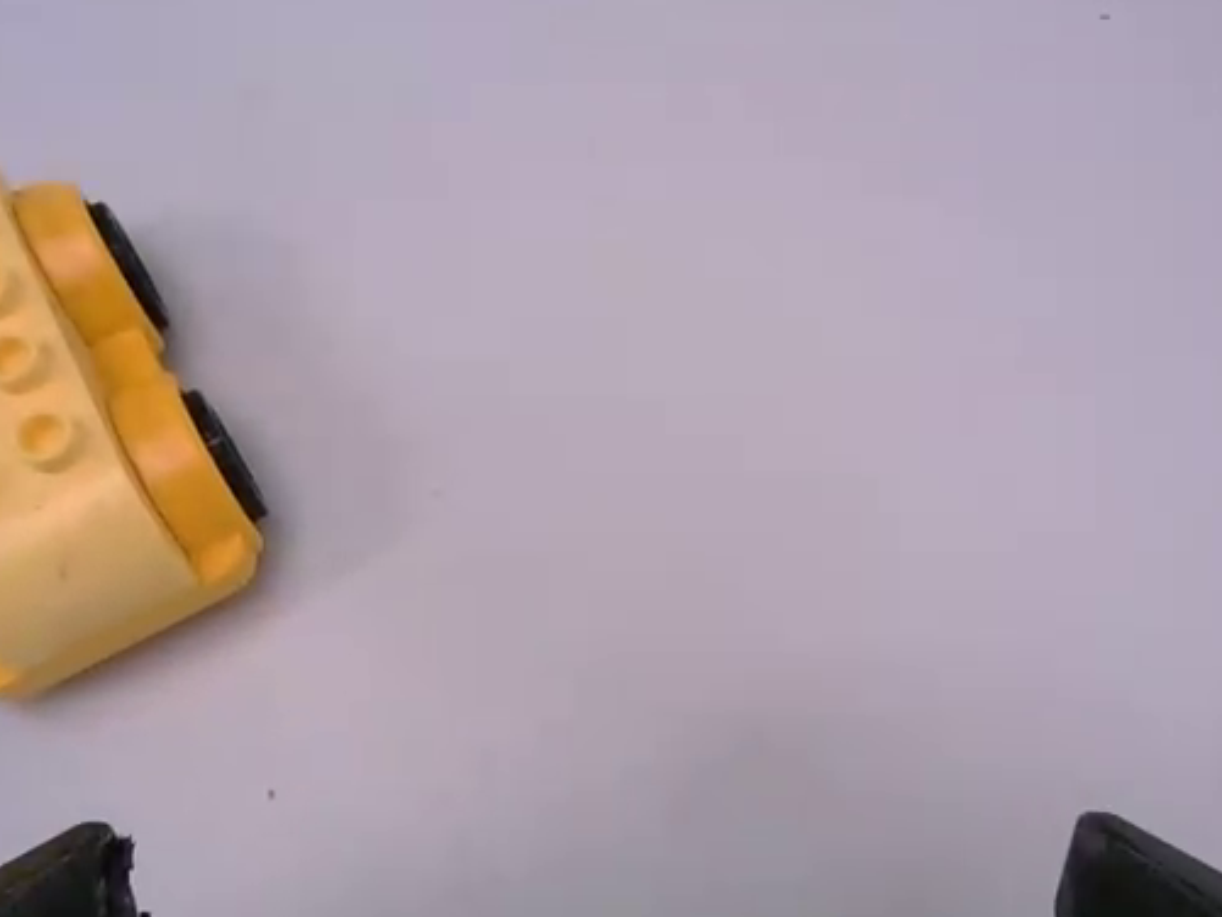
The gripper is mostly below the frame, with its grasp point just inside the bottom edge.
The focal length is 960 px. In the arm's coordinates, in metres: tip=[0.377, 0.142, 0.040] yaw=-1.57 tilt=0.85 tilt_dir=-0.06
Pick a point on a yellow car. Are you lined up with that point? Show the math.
Yellow car: at (15, 428)
Going straight down, the gripper lands at: (570, 895)
Offset right in the picture ≈ -0.087 m
Offset up in the picture ≈ 0.066 m
Picture right, in the arm's axes = (cos(yaw), sin(yaw)) = (cos(-1.57), sin(-1.57)) = (0.001, -1.000)
Picture up, in the arm's axes = (-sin(yaw), cos(yaw)) = (1.000, 0.001)
Move = offset right × picture right + offset up × picture up = -0.087 × (0.001, -1.000) + 0.066 × (1.000, 0.001) = (0.066, 0.087) m
New position = tip + move = (0.377, 0.142) + (0.066, 0.087) = (0.443, 0.229) m
Length of the move = √(0.066² + 0.087²) = 0.109 m
Lined up (within 0.02 m)? 0.109 ≥ 0.02, so no
